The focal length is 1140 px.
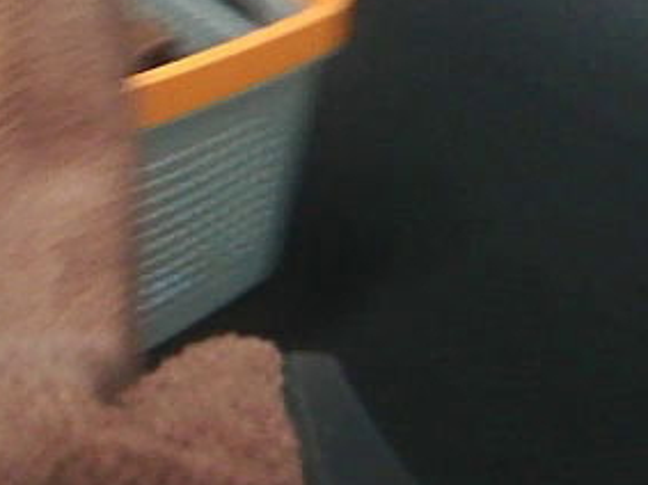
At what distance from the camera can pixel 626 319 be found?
0.646 meters

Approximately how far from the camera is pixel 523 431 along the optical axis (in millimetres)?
575

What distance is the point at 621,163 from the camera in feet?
2.510

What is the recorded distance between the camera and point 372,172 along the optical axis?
70.1 cm

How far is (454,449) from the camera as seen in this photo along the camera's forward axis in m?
0.554

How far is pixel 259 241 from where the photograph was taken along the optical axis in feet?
1.929

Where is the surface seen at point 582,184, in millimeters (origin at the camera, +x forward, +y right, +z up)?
(739, 164, 38)

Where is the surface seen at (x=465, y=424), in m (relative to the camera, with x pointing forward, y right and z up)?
(0.571, 0.068, -0.088)

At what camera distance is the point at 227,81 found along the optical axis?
1.593 ft

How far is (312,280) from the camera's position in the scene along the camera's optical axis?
0.619 m

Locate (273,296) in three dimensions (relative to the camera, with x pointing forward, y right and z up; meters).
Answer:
(0.603, -0.027, -0.028)

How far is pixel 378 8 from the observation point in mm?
855

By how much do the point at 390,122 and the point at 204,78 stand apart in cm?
29.0
